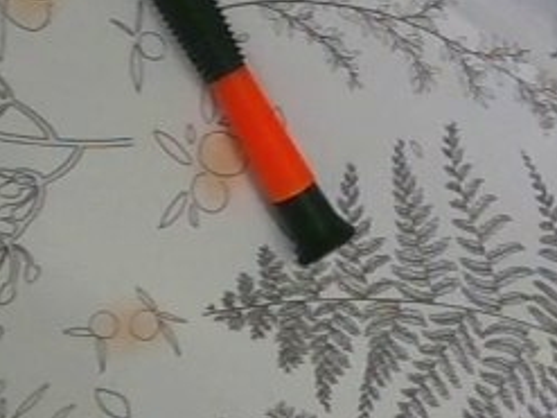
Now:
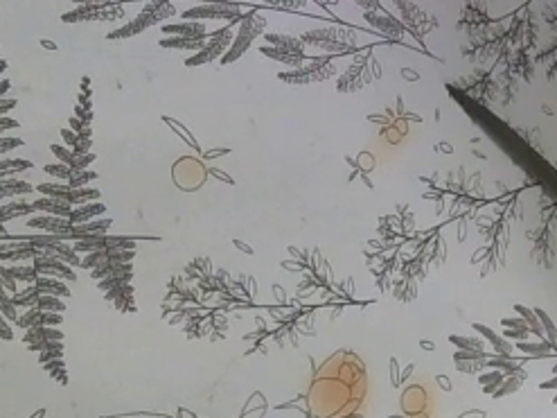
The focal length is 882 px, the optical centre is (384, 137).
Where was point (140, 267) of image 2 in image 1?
out of view
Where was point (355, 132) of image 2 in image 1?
out of view
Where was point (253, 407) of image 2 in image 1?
out of view
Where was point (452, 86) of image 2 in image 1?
out of view
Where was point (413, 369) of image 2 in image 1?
out of view
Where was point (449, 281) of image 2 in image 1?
out of view
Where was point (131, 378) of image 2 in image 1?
out of view
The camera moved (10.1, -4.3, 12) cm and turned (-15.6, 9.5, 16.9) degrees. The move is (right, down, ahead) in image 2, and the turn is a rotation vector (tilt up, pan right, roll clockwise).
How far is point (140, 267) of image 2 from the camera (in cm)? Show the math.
Match in image 1: out of view, so can't triangulate
Estimated depth ≈ 18.6 cm
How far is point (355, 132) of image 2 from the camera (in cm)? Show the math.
Match in image 1: out of view, so can't triangulate
Estimated depth ≈ 23.0 cm
